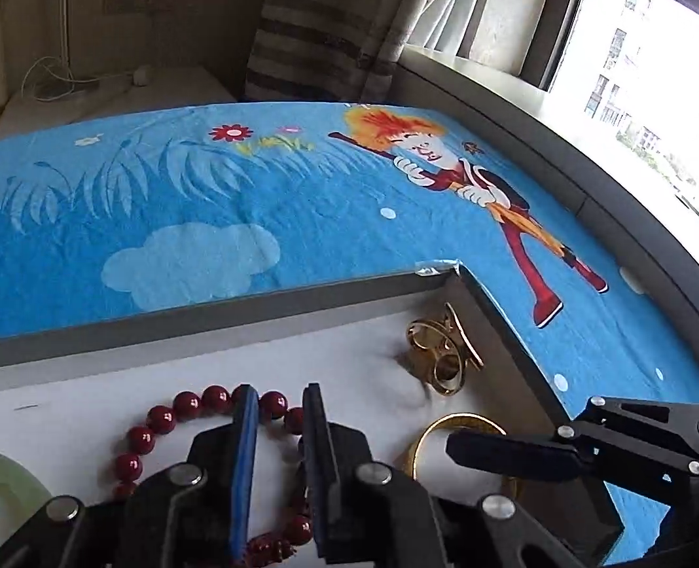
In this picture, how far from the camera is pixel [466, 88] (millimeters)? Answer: Estimated at 532 mm.
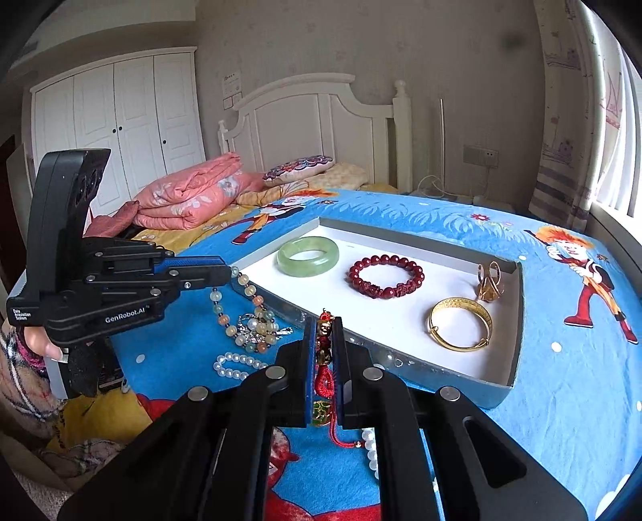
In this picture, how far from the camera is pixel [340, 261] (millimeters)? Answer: Estimated at 310 mm.
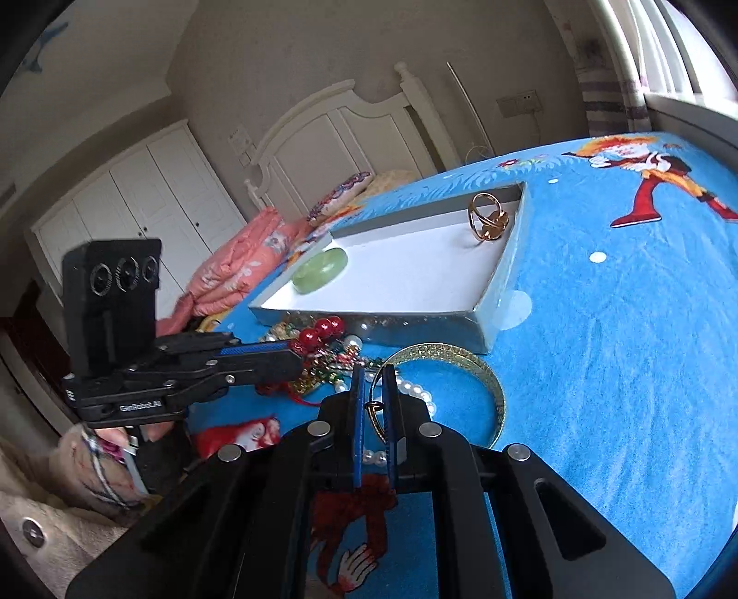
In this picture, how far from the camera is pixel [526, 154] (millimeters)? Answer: Estimated at 382 mm.
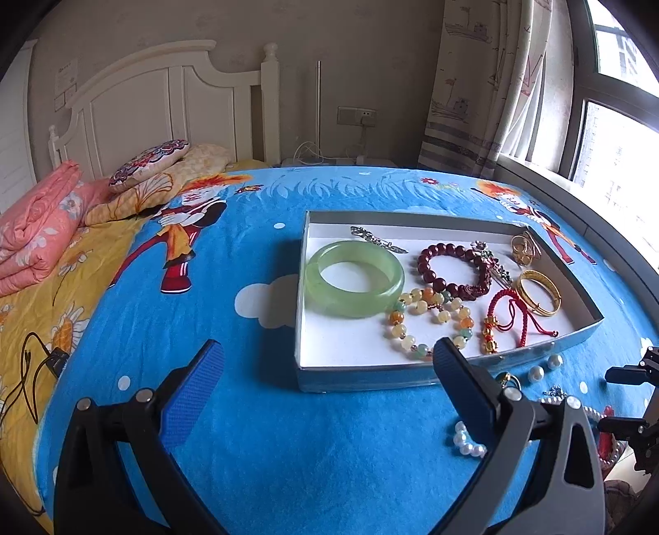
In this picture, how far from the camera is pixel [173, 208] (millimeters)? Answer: Estimated at 329 mm.
